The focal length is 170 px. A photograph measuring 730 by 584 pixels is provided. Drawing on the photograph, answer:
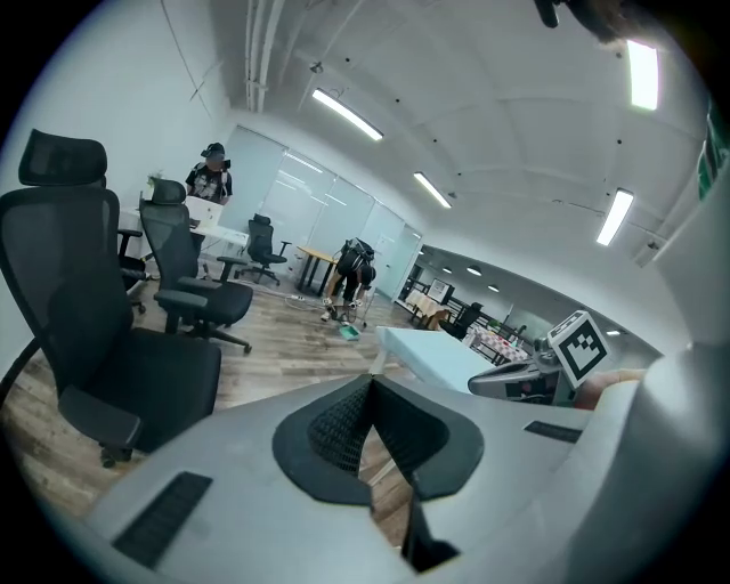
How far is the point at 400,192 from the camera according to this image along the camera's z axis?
4.134 metres

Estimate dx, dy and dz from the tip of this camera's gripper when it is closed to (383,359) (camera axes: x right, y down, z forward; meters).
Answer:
(0.083, 0.333, 0.819)

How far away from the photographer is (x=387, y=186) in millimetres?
3869

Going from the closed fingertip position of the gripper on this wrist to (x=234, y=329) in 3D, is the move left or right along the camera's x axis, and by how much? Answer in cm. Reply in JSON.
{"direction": "left", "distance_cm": 119.7}

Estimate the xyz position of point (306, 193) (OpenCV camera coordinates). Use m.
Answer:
(-1.191, -1.905, 2.985)

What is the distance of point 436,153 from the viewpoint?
2888 mm

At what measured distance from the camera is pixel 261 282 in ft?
8.155

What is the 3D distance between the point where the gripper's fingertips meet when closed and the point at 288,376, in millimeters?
1355

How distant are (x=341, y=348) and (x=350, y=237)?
274.5 cm

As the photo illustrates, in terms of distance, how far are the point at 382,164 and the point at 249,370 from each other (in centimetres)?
454.5

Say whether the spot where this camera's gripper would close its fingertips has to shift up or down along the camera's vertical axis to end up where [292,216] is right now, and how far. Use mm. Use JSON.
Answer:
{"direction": "up", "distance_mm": 1498}

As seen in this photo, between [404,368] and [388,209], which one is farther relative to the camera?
[388,209]

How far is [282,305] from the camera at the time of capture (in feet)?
7.068

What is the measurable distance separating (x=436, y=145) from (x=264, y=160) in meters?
3.273

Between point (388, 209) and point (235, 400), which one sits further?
point (388, 209)

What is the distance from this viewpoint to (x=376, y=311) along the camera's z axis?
12.347ft

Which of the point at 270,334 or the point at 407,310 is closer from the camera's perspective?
the point at 270,334

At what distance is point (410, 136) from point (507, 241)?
3.159 metres

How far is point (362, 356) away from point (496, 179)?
4.213m

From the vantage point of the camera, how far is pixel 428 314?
3.585 m

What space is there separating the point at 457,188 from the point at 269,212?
4.356 m

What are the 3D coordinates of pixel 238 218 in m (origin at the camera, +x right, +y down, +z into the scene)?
(-2.241, -1.273, 2.469)

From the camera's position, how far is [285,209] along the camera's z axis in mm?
2884

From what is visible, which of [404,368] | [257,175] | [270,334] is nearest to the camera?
[270,334]

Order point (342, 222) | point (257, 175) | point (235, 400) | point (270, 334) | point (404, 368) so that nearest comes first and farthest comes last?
point (235, 400) → point (270, 334) → point (404, 368) → point (257, 175) → point (342, 222)

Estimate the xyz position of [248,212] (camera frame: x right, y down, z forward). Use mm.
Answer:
(-2102, -1385, 2528)

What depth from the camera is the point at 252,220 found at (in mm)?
2454
